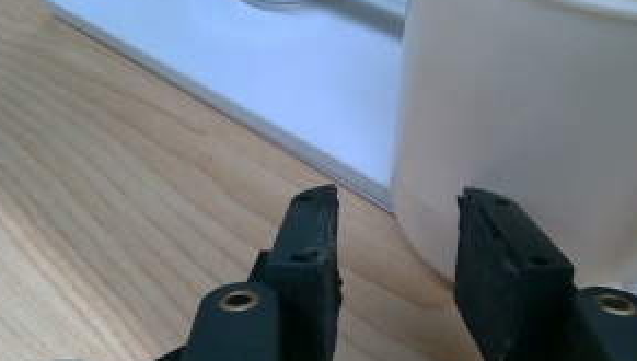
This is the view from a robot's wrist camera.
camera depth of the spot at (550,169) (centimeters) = 8.5
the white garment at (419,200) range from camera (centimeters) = Not visible
